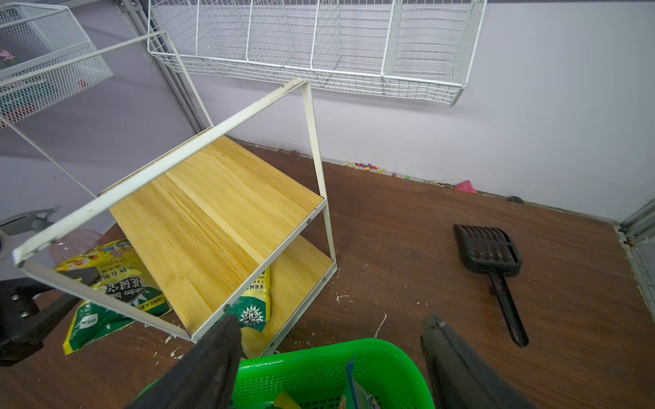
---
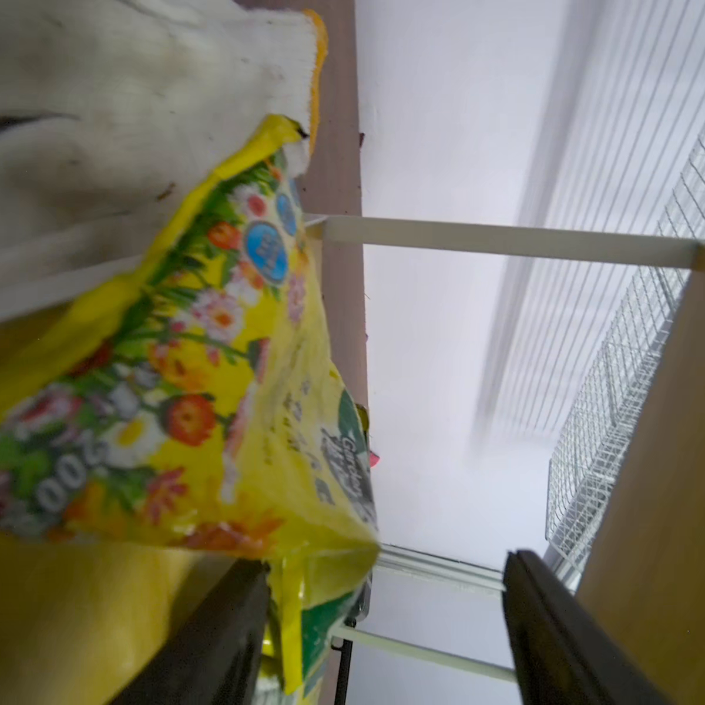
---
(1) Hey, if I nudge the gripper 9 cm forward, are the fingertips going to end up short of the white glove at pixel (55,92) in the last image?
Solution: no
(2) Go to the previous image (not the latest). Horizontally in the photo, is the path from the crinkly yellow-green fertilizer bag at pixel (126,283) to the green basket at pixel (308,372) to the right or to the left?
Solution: right
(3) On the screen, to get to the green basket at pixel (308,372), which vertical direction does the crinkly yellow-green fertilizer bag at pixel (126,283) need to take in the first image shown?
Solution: down
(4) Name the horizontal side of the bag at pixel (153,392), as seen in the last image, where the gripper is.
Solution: right
